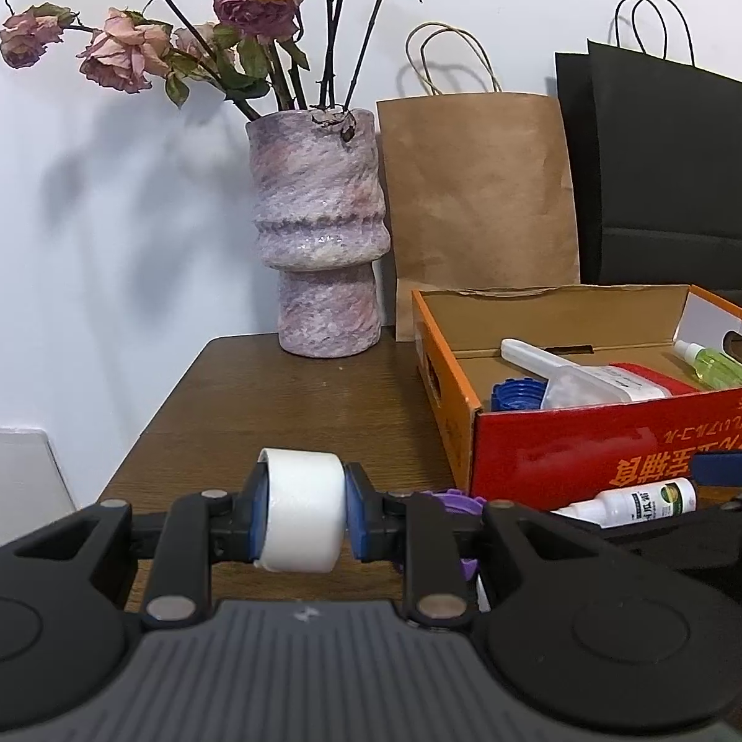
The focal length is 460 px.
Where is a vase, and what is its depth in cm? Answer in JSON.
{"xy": [312, 162], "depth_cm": 38.3}
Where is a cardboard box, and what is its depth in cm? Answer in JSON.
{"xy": [540, 459], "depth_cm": 21.2}
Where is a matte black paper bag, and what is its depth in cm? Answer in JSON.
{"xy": [660, 142], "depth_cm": 34.4}
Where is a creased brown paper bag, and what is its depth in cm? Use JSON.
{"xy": [478, 167], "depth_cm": 42.9}
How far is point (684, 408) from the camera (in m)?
0.192
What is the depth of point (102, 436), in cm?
69.3
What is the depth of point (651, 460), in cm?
20.8
